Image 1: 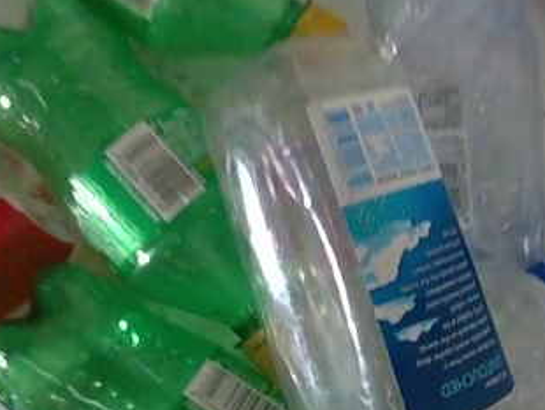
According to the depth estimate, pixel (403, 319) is 7 in from the camera.
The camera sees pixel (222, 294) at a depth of 9 in.
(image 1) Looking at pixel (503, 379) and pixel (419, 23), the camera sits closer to pixel (503, 379).
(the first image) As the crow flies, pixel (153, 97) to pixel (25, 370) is 4 in.
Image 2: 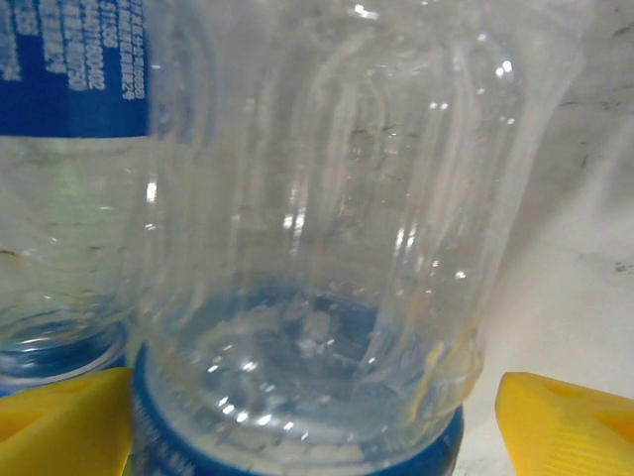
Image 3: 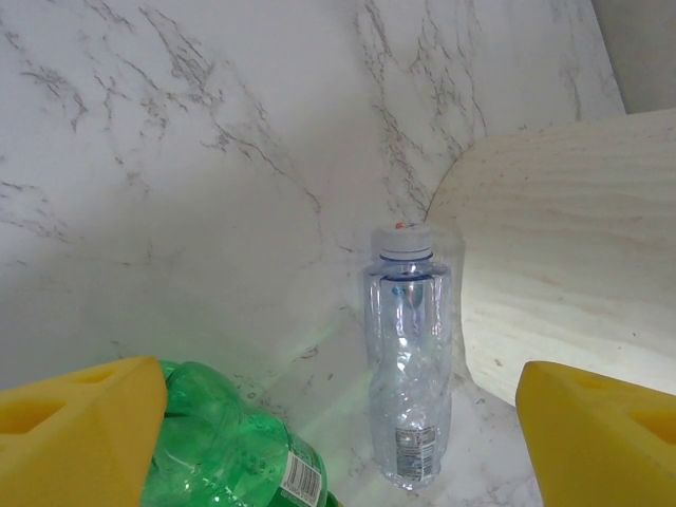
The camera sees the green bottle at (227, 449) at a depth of 7 in.
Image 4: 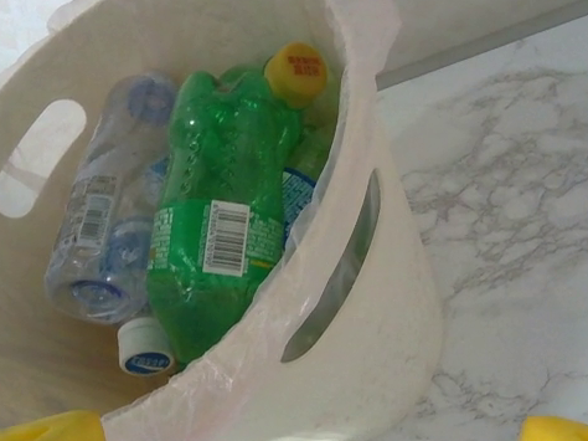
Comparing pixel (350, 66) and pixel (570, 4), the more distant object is pixel (570, 4).
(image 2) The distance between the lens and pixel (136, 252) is 4 in.
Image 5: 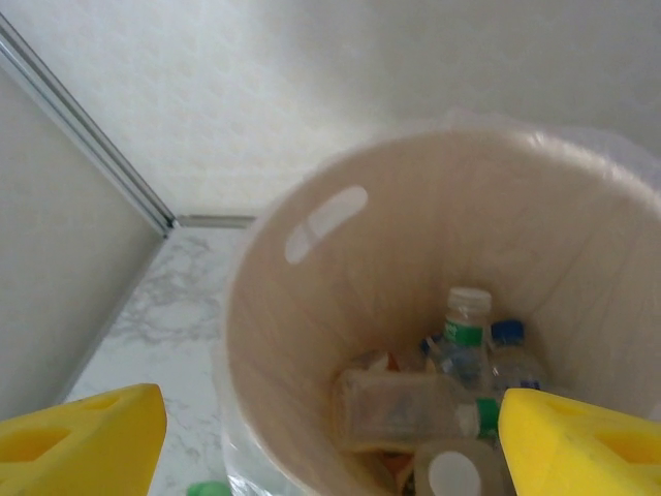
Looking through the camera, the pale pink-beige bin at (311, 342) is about 14 in away.
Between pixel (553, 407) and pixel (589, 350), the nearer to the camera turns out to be pixel (553, 407).
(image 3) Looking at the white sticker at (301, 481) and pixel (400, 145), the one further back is pixel (400, 145).
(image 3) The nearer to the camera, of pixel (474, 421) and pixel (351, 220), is pixel (351, 220).
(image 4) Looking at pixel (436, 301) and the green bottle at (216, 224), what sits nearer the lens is the green bottle at (216, 224).
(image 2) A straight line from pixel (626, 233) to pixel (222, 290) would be 4 in long.
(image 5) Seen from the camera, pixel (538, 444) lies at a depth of 3 in.
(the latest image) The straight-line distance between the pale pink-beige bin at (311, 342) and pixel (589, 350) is 9 in.
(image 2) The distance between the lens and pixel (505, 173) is 4 in.
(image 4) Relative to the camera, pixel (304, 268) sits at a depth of 6 in.
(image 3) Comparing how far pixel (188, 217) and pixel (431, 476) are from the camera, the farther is pixel (431, 476).
